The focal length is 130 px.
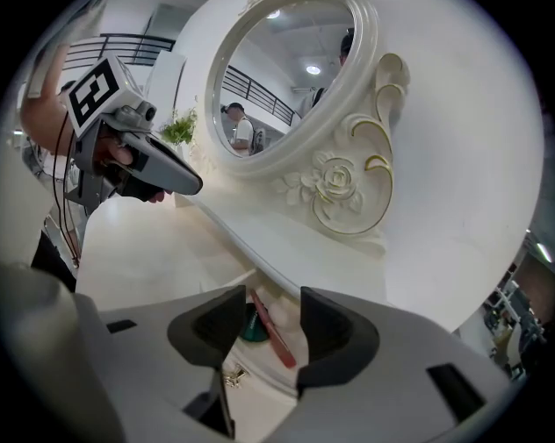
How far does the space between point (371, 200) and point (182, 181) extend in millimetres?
247

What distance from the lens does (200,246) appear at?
26.5cm

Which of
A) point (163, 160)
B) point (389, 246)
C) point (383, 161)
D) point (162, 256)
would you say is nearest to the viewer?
point (163, 160)

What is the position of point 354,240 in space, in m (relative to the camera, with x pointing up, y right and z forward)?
(-0.031, 0.124, 0.196)

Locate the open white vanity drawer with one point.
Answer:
[269, 368]

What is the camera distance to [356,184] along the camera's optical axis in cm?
17.0

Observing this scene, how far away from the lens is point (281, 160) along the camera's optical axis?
0.755ft

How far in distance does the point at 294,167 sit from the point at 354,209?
125 mm

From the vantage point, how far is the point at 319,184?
20.5cm

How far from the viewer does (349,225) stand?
19.6 centimetres

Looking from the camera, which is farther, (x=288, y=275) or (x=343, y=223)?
(x=343, y=223)

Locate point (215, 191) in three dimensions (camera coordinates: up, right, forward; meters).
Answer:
(0.083, -0.171, 0.340)

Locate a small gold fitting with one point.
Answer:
(231, 377)

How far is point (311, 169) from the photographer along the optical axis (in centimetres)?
21.6

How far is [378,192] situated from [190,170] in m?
0.25

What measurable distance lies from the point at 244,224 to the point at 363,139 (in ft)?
0.74

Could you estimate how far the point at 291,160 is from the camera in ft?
0.73

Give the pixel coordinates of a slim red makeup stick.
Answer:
[274, 333]

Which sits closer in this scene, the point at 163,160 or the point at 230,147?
the point at 163,160

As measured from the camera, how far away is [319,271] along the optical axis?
15.3 centimetres
